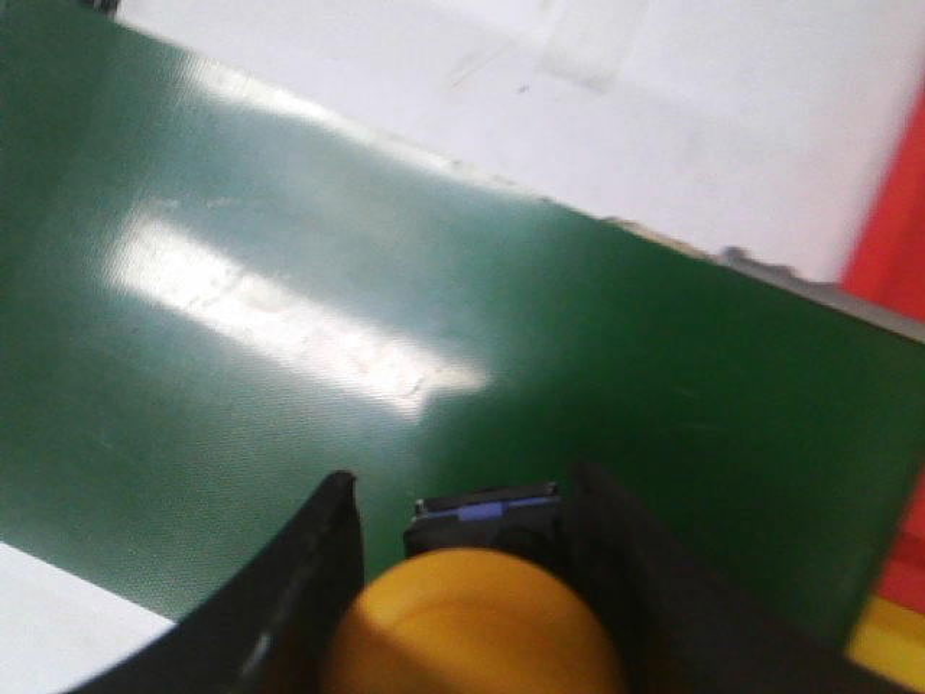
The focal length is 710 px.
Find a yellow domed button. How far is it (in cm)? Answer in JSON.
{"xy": [457, 620], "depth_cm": 8.6}
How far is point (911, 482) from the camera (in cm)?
18.9
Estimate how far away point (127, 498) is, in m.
0.20
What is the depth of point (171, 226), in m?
0.20
